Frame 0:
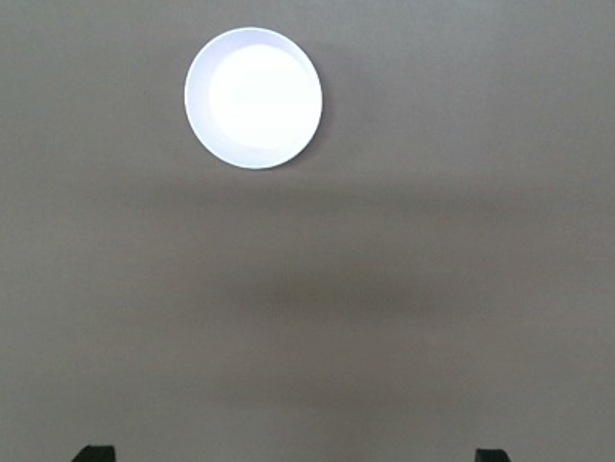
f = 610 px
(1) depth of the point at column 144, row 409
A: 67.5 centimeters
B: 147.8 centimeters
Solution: A
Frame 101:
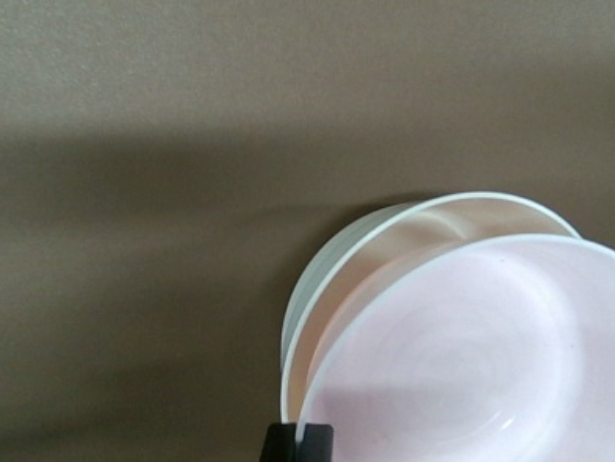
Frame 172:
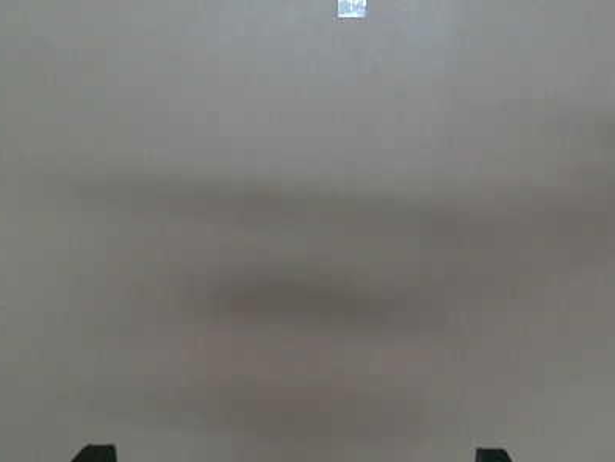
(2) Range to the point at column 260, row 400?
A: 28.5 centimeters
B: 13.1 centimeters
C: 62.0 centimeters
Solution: C
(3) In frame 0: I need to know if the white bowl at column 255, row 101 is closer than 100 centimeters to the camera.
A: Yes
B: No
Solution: A
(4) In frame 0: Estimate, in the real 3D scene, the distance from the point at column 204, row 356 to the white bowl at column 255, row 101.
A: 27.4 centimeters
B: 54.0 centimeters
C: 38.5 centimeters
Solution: A
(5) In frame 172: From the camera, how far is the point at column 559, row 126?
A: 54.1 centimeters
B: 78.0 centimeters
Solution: A
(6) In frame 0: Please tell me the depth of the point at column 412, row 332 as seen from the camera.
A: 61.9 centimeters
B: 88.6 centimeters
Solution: A
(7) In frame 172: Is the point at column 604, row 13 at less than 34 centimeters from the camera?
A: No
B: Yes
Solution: A
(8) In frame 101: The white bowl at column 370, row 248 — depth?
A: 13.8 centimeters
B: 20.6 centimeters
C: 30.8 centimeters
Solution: B
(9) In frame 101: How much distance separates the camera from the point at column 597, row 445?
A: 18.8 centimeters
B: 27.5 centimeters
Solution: A
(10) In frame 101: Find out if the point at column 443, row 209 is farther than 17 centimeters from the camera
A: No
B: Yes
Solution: B
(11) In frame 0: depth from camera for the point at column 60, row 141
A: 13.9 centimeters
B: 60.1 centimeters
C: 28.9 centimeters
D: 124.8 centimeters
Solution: B
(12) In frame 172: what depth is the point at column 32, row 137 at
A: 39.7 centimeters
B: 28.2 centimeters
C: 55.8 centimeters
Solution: C
